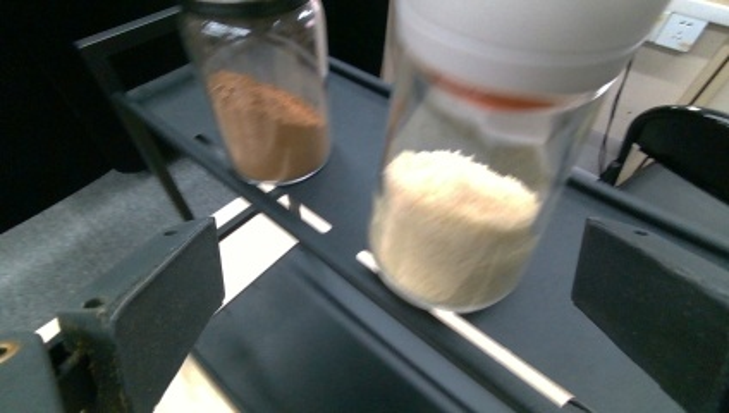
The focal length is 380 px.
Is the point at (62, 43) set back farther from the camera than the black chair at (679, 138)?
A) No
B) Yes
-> B
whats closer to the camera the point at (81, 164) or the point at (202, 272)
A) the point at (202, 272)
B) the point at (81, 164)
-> A
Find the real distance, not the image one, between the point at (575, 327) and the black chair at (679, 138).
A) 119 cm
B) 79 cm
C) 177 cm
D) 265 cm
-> B
